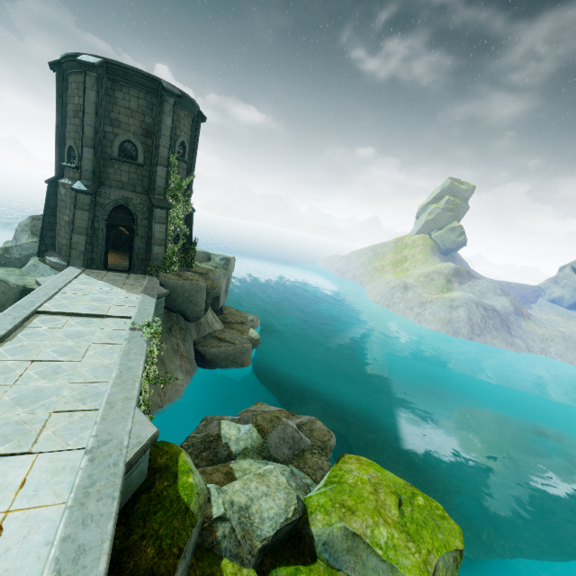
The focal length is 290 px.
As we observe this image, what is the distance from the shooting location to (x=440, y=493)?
738 inches

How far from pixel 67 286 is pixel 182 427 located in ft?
25.8

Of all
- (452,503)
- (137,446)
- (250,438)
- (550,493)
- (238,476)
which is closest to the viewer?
(137,446)

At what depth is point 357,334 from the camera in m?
40.4

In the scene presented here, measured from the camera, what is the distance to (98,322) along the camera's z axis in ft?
32.4

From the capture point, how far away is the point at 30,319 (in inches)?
360

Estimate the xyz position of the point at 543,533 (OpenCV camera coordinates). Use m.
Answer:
(15.48, 14.88, 17.47)

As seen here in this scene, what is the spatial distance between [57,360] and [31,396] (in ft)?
4.77

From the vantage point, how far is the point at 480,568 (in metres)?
12.9

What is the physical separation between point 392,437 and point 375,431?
163 cm

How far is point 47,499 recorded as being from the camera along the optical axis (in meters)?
4.32

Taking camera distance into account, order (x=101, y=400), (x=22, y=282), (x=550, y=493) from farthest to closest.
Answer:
(x=550, y=493), (x=22, y=282), (x=101, y=400)

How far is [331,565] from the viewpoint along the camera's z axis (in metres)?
6.64

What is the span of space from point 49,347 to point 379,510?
975 centimetres

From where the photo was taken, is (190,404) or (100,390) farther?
(190,404)

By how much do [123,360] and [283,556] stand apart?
19.9 feet

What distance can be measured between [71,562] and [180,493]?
8.47 ft

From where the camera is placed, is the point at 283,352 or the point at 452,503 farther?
the point at 283,352

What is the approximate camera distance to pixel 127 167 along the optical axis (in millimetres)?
14680

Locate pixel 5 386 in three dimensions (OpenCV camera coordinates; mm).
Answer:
(-6131, 2141, 6258)

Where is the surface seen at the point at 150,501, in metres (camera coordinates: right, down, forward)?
(-2.64, 4.11, 5.54)

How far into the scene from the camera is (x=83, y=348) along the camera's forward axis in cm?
816

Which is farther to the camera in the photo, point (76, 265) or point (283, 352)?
point (283, 352)
